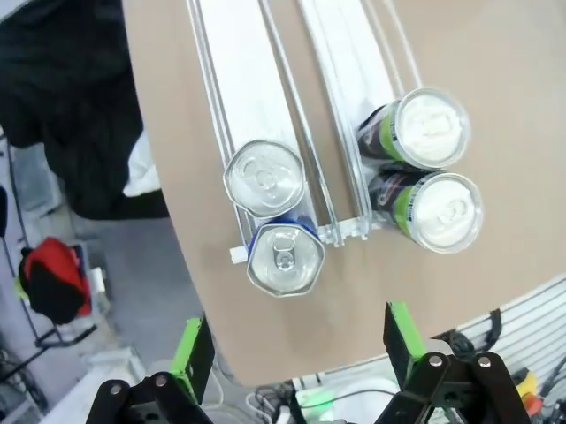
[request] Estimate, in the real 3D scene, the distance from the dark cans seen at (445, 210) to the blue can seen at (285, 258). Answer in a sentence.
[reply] Between the dark cans seen at (445, 210) and the blue can seen at (285, 258), the distance is 112 mm.
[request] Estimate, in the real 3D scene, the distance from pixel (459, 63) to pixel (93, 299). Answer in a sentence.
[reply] The estimated distance from pixel (93, 299) to pixel (459, 63) is 1453 mm.
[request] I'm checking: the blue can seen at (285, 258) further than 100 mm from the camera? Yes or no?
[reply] Yes
